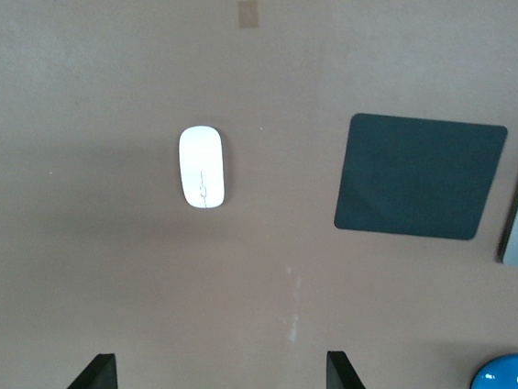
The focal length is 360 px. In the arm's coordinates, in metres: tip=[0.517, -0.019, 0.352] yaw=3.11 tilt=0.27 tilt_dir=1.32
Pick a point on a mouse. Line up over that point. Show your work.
Mouse: pixel (201, 146)
Spot straight below the gripper: (252, 179)
Gap right in the image ≈ -0.068 m
Gap up in the image ≈ 0.049 m
Image right, in the arm's axes = (cos(yaw), sin(yaw)) = (cos(3.11), sin(3.11)) = (-1.000, 0.032)
Image up, in the arm's axes = (-sin(yaw), cos(yaw)) = (-0.032, -1.000)
Move = gap right × image right + gap up × image up = -0.068 × (-1.000, 0.032) + 0.049 × (-0.032, -1.000) = (0.066, -0.051) m
Goal = tip + move = (0.517, -0.019) + (0.066, -0.051) = (0.583, -0.070) m
Length of the move = √(0.066² + (-0.051)²) = 0.083 m
Lined up to begin with (within 0.02 m)? 0.083 ≥ 0.02, so no
